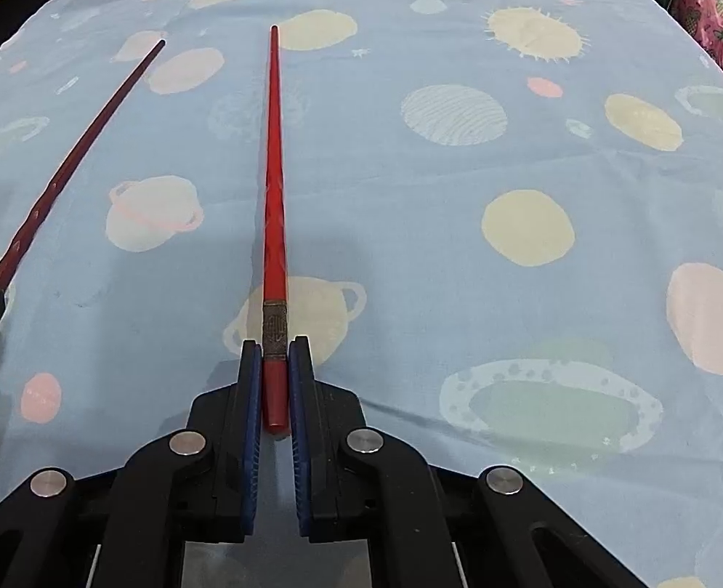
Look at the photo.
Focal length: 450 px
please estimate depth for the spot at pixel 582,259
5.8 inches.
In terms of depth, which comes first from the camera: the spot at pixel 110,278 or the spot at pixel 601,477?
The spot at pixel 601,477.
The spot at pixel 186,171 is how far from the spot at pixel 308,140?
2.2 inches.
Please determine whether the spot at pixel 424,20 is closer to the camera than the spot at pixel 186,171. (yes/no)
No.
